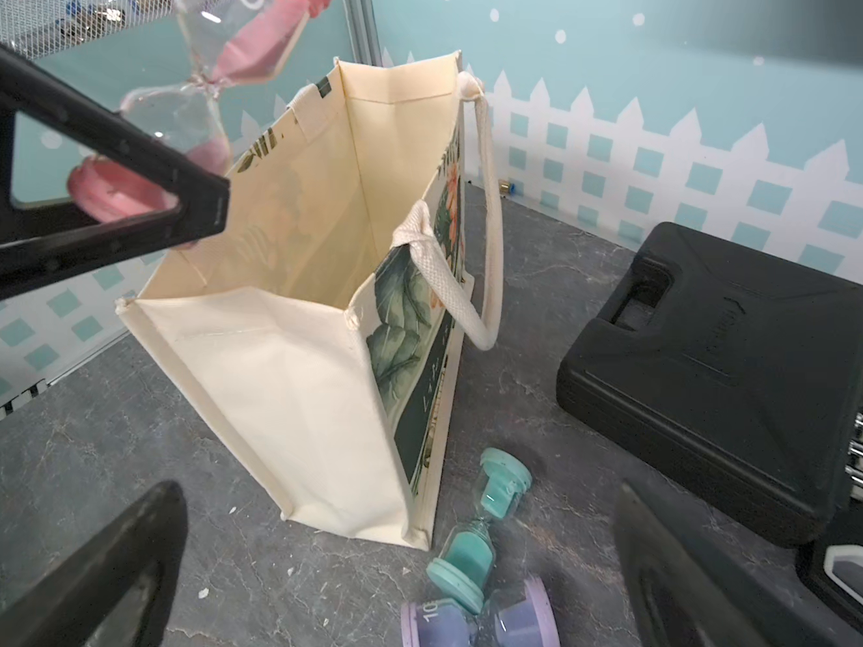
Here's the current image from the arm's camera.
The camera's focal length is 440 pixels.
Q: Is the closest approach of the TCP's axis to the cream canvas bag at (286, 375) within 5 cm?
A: no
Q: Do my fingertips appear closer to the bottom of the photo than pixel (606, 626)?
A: no
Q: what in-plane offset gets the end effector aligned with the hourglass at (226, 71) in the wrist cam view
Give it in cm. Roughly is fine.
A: left by 6 cm and up by 8 cm
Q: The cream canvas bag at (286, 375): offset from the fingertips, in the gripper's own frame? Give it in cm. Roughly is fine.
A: left by 6 cm, down by 6 cm and forward by 12 cm
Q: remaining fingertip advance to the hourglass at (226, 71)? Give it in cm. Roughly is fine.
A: 9 cm
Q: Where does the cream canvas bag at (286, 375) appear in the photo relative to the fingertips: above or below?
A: above
